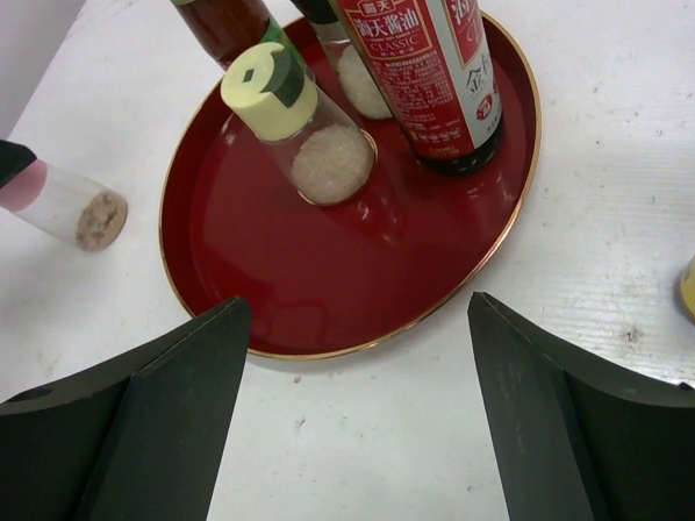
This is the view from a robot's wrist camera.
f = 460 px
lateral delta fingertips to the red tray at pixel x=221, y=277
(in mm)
112 mm to the left.
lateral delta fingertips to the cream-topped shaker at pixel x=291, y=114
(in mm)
41 mm to the left.
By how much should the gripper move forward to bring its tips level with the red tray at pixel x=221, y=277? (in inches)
Around 5.0 in.
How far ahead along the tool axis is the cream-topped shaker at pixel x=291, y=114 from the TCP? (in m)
Around 0.144 m.
